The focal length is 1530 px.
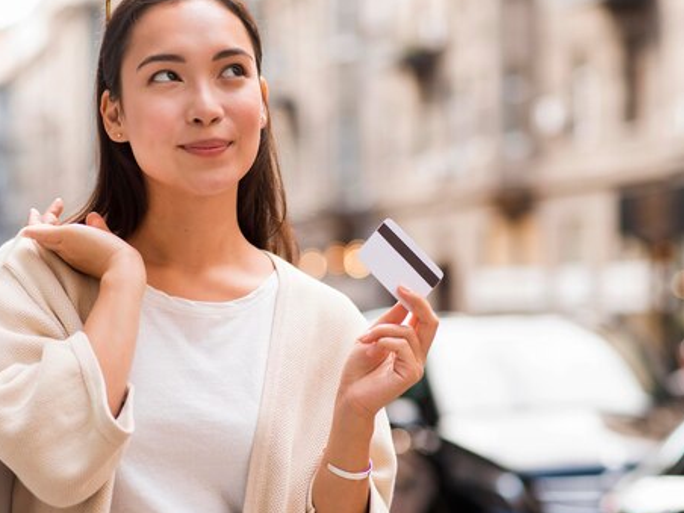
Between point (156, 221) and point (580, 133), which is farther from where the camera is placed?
point (580, 133)

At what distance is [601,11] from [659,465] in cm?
2397

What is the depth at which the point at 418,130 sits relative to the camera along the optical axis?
40108 millimetres

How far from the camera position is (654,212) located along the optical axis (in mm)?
26609

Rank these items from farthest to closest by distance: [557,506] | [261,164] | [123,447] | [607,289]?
1. [607,289]
2. [557,506]
3. [261,164]
4. [123,447]

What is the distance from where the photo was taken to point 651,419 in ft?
28.1

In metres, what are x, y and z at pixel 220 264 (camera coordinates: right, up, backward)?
(-0.19, -0.01, -2.41)

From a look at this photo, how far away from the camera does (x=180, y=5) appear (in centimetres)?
227

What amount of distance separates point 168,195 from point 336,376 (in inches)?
15.1

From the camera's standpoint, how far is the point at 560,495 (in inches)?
302

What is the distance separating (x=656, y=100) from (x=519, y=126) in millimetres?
6731

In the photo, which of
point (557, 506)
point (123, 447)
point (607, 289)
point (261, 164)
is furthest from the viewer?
point (607, 289)

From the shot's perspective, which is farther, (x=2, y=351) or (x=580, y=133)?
(x=580, y=133)

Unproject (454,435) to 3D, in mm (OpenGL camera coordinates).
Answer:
(620, -983, -8457)

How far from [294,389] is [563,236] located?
3017 cm

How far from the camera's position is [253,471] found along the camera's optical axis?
2.23 metres

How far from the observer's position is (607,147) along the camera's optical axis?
29.2 metres

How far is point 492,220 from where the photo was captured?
35.7m

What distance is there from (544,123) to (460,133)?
4849mm

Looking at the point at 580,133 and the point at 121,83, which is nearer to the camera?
the point at 121,83

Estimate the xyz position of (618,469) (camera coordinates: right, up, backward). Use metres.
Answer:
(1.42, -1.10, -7.93)

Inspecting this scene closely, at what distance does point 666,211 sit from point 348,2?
72.0 ft

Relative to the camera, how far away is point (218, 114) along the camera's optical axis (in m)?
2.23
